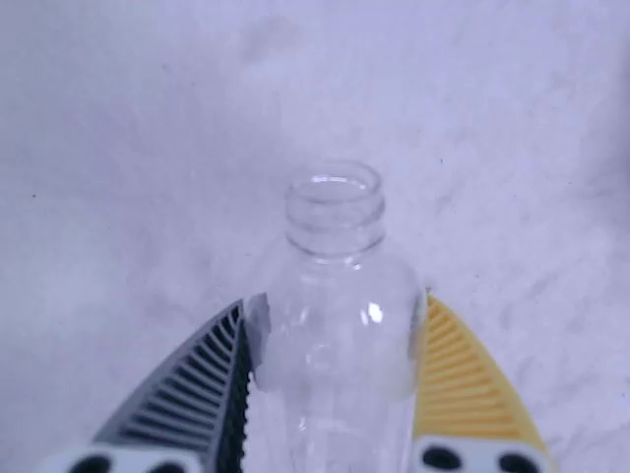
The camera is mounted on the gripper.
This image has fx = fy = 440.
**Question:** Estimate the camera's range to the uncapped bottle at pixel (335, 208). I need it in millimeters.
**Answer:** ~151 millimeters

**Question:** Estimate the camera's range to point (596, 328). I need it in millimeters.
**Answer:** ~170 millimeters

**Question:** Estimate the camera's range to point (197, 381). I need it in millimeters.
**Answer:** ~94 millimeters

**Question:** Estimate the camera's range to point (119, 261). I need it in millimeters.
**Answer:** ~162 millimeters

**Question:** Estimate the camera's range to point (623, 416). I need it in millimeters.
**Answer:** ~173 millimeters

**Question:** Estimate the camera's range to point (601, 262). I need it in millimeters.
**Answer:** ~167 millimeters

